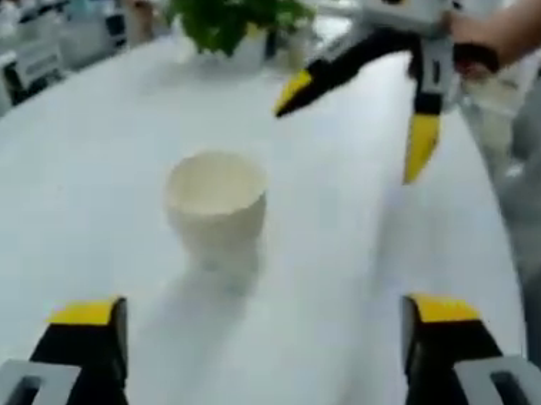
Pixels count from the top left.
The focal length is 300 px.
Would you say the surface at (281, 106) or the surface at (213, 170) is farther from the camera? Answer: The surface at (281, 106)
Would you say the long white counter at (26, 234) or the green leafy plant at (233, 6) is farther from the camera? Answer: The green leafy plant
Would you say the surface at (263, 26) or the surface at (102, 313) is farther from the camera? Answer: The surface at (263, 26)
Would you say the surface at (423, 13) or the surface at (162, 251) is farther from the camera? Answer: The surface at (162, 251)
